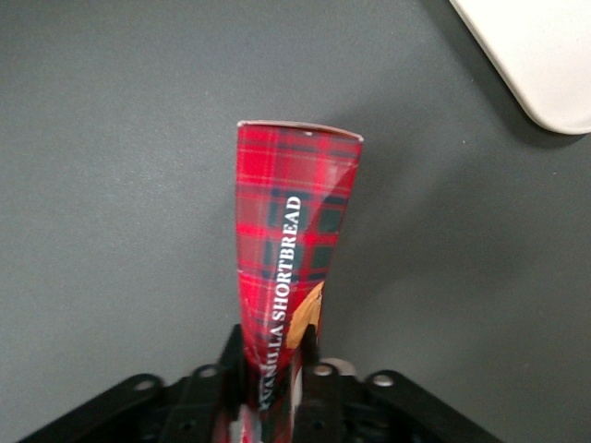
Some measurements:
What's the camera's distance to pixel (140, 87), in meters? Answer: 0.206 meters
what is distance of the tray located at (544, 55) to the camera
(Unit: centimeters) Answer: 20.1 centimeters
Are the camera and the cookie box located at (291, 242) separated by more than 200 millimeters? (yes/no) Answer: no
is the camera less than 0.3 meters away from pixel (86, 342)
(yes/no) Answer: yes
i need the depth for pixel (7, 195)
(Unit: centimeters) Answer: 21.8 centimeters
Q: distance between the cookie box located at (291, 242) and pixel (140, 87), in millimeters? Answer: 156 millimeters
